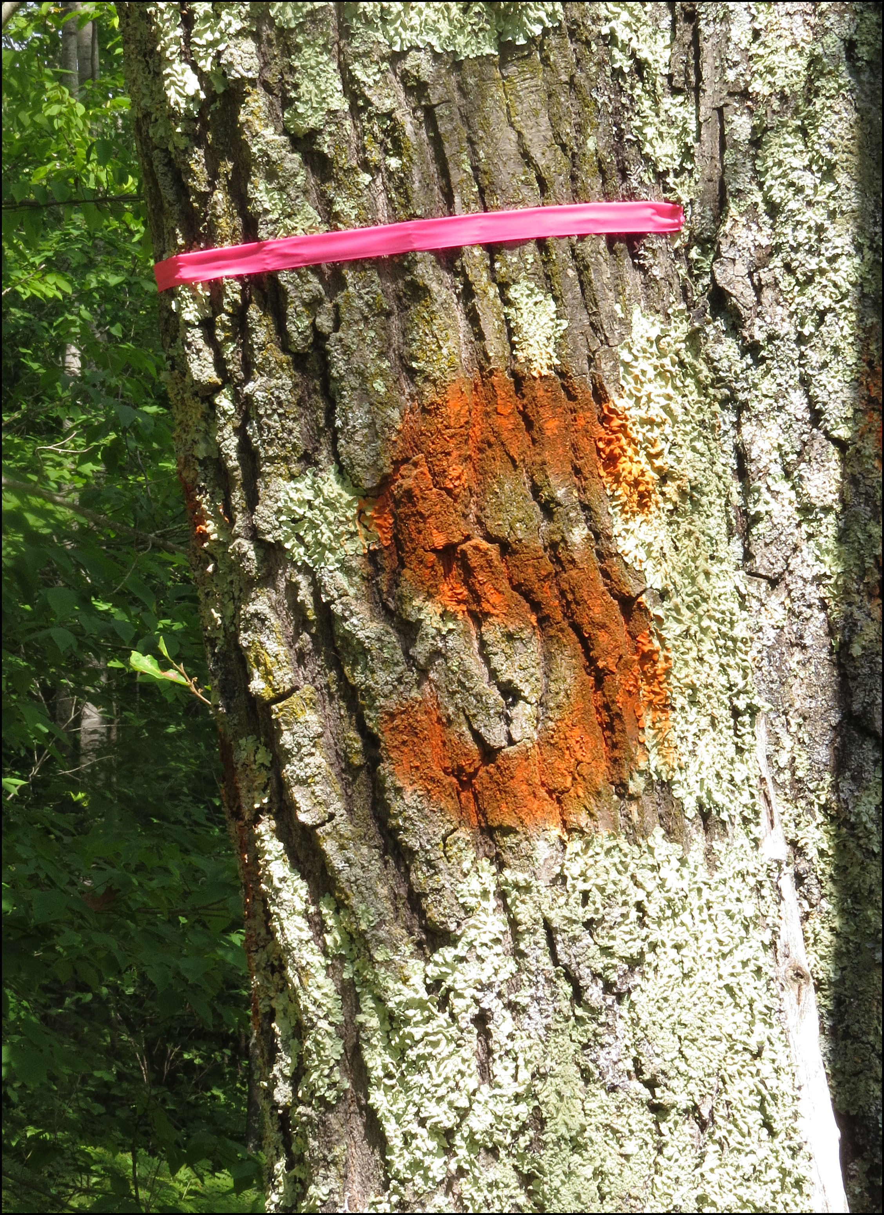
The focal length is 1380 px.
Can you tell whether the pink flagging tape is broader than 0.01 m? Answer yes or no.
Yes.
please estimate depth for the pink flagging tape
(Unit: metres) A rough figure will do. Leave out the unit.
1.10
